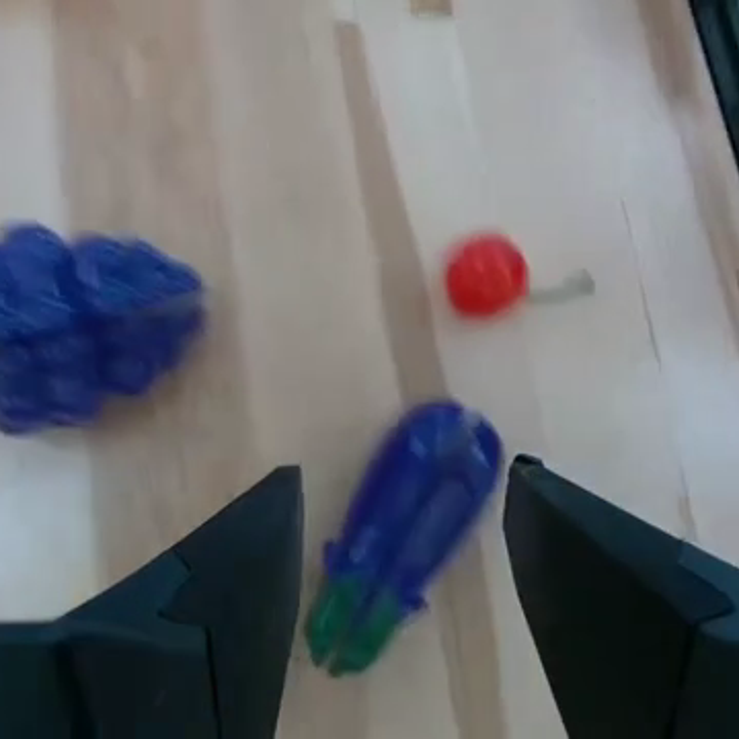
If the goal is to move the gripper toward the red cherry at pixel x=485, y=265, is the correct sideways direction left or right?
right
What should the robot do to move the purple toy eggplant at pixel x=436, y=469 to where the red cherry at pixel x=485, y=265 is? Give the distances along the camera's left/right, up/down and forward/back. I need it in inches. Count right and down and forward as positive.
(0.7, -2.2, 1.1)
